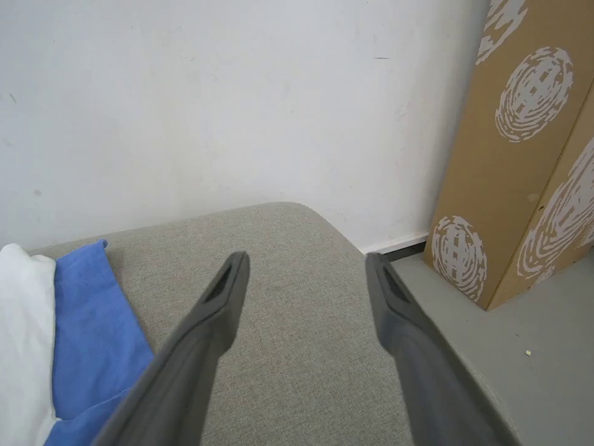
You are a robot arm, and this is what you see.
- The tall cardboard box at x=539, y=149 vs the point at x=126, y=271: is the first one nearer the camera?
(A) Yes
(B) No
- B
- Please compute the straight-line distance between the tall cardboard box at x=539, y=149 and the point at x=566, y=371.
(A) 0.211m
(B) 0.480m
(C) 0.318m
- B
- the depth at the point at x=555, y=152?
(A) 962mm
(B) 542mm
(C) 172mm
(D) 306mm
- B
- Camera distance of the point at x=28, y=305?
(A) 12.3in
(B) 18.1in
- A
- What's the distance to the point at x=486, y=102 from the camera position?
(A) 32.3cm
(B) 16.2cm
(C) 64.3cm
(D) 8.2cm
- C
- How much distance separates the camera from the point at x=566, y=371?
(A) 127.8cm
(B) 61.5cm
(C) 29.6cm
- B
